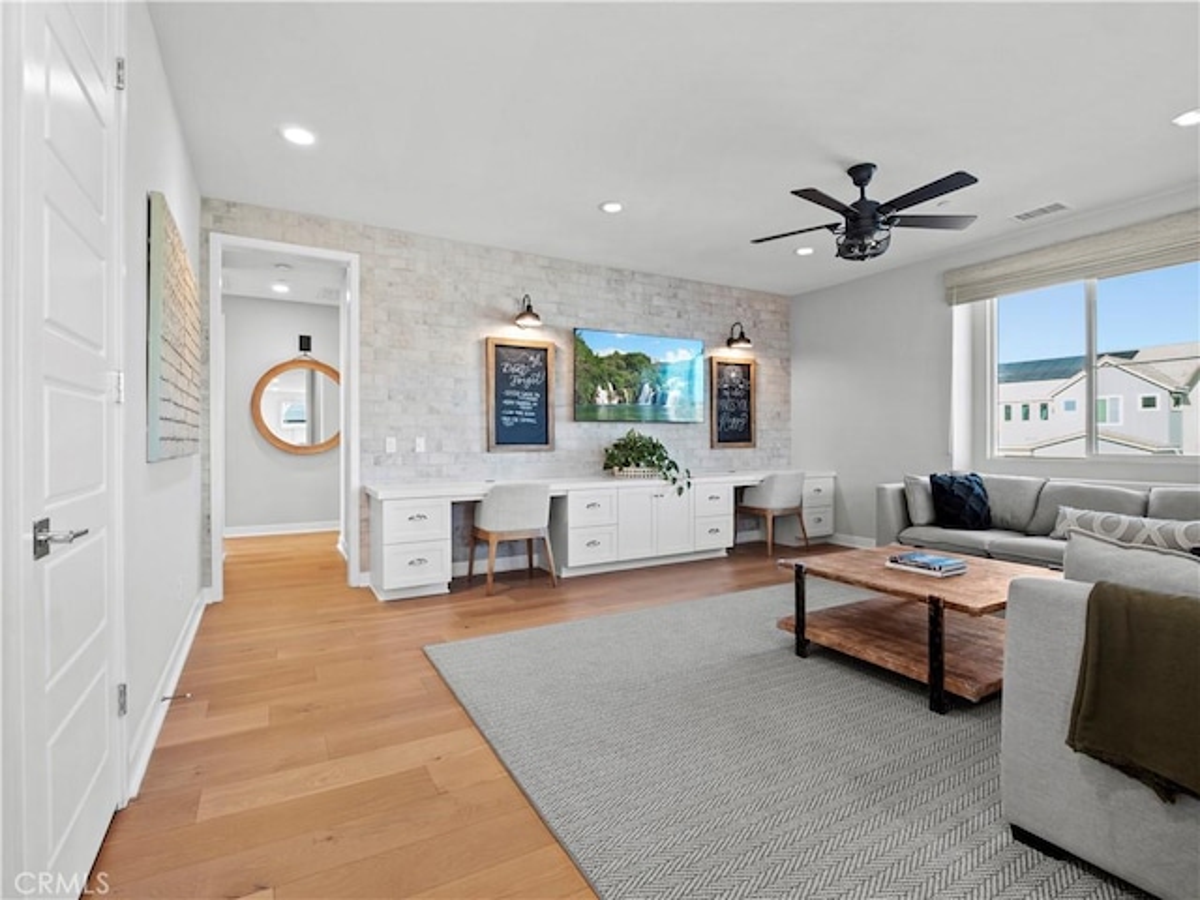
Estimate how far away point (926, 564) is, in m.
2.840
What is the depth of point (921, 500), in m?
4.641
